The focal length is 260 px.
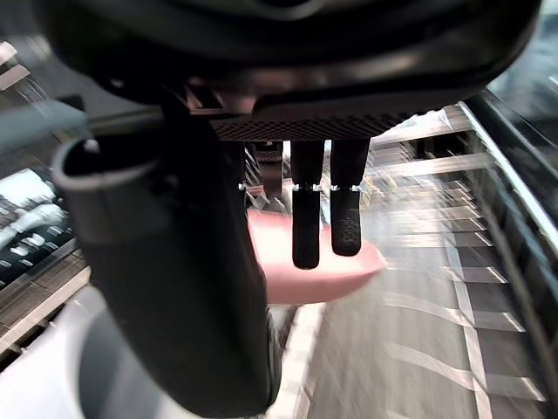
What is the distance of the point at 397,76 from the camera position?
0.152ft

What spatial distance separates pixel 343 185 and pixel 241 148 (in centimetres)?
7.3

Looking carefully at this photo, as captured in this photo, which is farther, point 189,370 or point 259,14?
point 189,370

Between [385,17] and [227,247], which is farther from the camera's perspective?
[227,247]

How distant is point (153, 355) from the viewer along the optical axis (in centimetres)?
6.4

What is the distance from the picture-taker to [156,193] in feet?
0.160

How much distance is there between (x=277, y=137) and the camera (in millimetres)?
73

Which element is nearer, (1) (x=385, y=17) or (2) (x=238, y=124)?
(1) (x=385, y=17)

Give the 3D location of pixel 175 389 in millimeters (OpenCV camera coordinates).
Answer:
(-29, 47, 70)

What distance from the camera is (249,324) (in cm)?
7.1

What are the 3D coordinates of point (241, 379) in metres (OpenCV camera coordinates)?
(-0.012, 0.046, 0.073)

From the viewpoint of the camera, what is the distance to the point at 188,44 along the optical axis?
0.042 m

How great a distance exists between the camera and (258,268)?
0.078 metres

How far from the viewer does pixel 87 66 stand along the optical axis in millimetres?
45

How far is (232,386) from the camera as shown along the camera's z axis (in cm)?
7.3

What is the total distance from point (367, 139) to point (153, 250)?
0.103 metres

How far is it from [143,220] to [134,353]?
0.037 m

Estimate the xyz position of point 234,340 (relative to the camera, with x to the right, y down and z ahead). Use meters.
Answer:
(-0.013, 0.032, 0.067)

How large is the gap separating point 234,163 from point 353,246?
0.313ft

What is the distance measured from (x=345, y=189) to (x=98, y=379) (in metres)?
0.211

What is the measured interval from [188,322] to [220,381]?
0.91 inches
